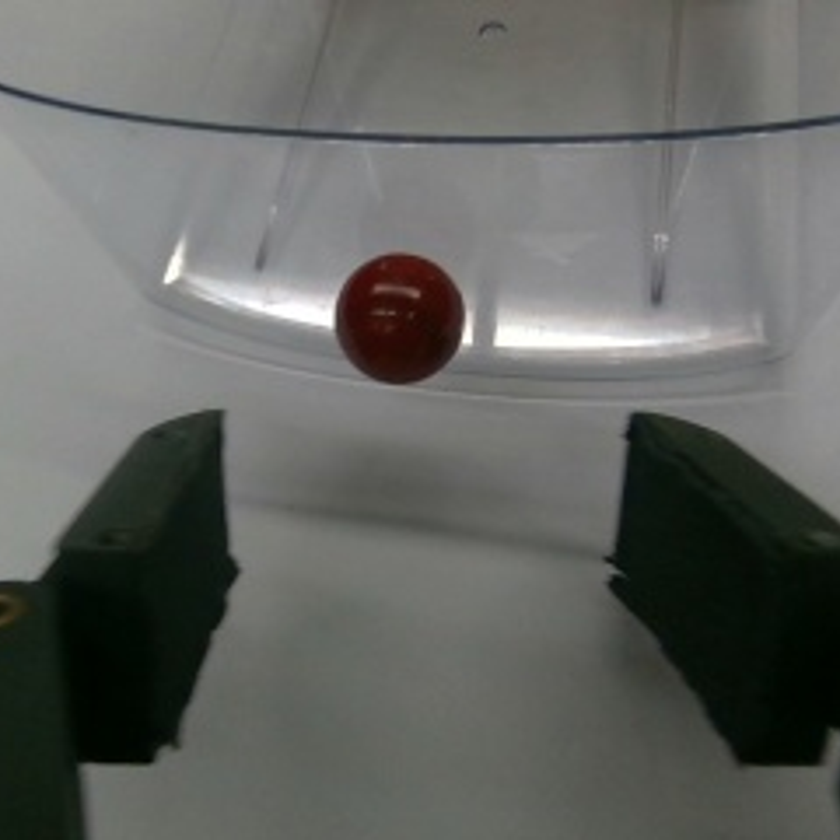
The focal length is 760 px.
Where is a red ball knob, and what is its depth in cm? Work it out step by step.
Pixel: (400, 316)
Endpoints: (399, 253), (399, 383)
Apparent span = 383 - 253 = 130 px
Real span ≈ 1.6 cm
Distance = focal length × real span / apparent span = 760 × 1.6 / 130 = 9.4 cm
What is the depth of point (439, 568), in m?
0.116
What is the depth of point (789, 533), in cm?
6.5
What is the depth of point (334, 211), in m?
0.161
